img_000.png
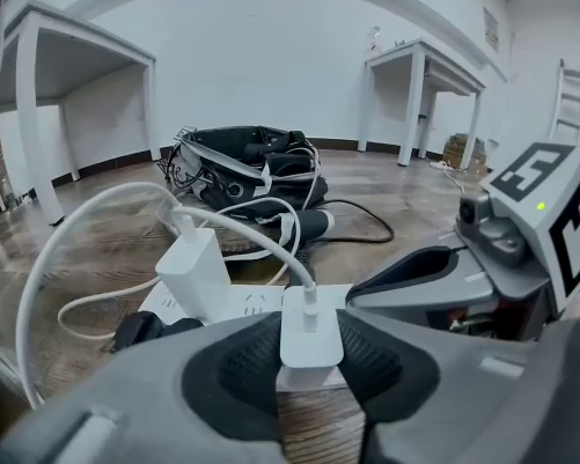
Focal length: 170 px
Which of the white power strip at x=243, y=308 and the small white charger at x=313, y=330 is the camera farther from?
The white power strip.
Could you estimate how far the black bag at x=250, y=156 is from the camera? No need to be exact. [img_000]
433 mm.
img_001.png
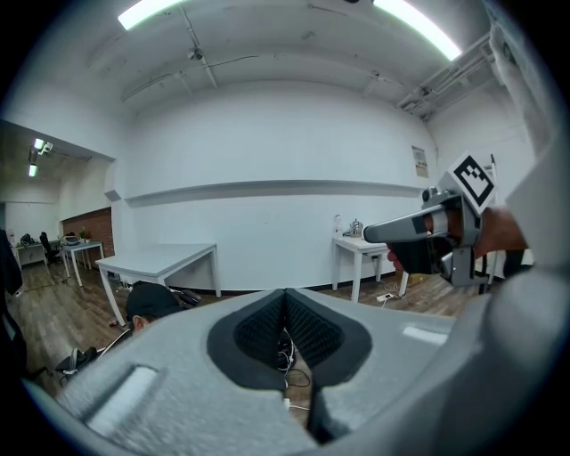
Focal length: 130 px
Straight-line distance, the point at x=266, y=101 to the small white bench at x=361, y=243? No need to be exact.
2123 mm.
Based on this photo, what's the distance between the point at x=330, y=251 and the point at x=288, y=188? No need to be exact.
1019 mm.
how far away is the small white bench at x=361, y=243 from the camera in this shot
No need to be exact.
1254 mm.
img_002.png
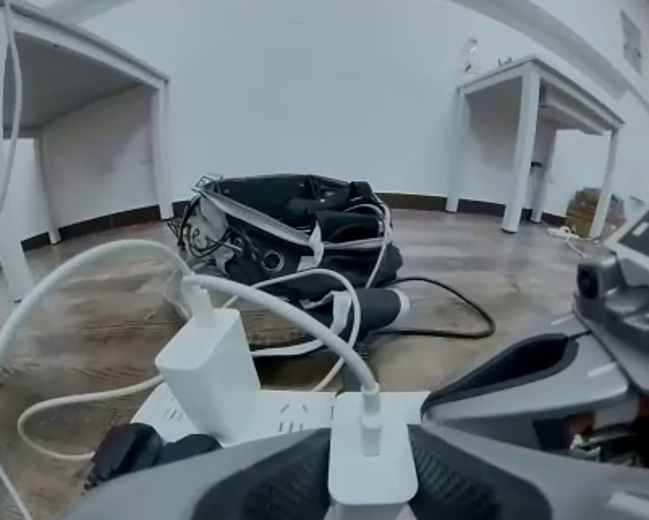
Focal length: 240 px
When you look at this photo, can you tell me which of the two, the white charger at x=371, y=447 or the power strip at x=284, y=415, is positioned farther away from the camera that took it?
The power strip.
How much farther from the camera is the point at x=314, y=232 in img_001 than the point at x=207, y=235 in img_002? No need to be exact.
1256 mm.
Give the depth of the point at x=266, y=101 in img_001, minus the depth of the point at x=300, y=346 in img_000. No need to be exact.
1361 mm.
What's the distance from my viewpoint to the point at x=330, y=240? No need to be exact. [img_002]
333 mm.
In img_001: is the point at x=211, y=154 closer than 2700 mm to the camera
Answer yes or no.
Yes.
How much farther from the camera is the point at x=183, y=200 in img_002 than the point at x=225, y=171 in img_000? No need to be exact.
1025 mm.
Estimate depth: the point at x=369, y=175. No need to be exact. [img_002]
1360 mm.
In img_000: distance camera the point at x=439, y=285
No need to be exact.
84 mm.
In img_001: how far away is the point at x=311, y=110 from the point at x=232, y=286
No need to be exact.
2648 mm.
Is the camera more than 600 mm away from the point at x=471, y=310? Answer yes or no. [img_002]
No.
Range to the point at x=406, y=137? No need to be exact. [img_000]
822 mm.
